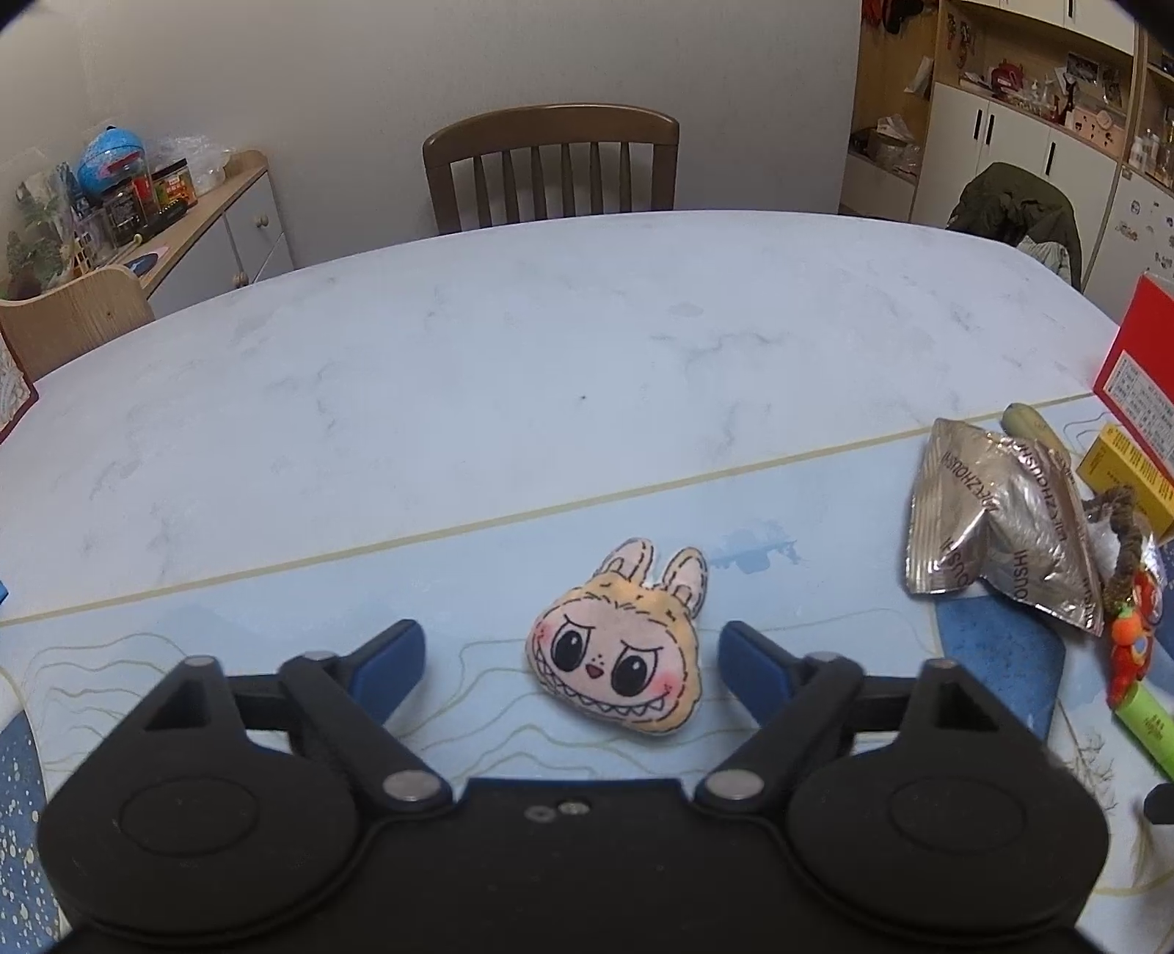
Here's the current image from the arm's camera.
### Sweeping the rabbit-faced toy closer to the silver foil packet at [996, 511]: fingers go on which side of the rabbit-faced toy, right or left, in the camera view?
left

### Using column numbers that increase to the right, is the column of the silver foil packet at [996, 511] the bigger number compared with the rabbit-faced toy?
yes

